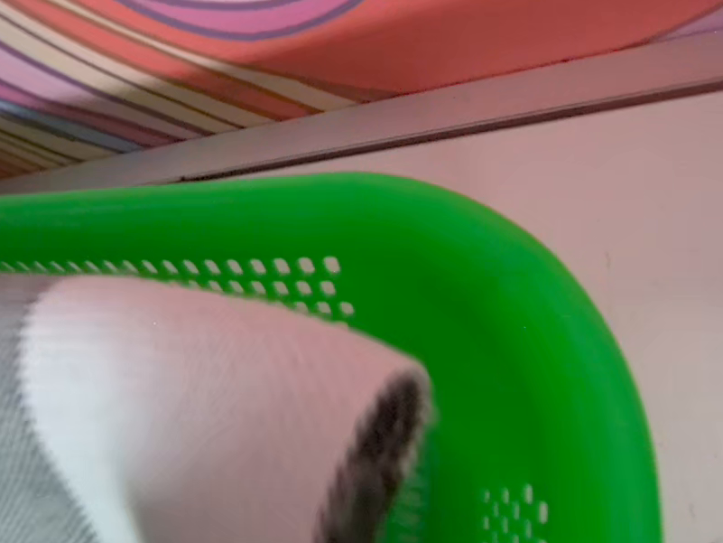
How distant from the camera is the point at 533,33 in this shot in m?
0.280

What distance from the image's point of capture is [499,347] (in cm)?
15.8

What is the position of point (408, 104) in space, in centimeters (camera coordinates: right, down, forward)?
(1.8, -7.3, 29.7)

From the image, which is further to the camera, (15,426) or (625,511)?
(625,511)

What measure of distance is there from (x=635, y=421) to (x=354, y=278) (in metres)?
0.073

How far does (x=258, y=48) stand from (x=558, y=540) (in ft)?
0.703

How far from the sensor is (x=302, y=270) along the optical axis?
7.04 inches

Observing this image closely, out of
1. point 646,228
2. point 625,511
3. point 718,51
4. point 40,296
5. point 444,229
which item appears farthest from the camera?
point 718,51

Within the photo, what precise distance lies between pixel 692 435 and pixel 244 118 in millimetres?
220

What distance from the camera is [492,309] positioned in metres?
0.155

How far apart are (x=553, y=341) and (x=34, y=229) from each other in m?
0.154

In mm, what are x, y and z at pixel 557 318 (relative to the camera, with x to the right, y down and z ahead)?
(40, 9, 146)

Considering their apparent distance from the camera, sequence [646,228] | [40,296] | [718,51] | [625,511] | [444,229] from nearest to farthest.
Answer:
[40,296] < [625,511] < [444,229] < [646,228] < [718,51]

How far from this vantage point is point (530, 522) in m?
0.150

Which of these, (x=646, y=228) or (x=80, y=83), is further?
(x=80, y=83)

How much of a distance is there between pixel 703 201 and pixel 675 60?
6.0 centimetres

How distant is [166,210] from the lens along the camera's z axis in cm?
17.3

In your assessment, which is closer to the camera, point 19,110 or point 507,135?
point 507,135

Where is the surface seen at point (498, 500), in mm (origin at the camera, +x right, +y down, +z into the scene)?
(32, 54, 167)

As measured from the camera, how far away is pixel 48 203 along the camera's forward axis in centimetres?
18.1

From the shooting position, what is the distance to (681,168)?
0.248 meters

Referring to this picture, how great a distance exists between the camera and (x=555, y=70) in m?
0.285

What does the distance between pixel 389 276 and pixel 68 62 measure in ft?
0.643
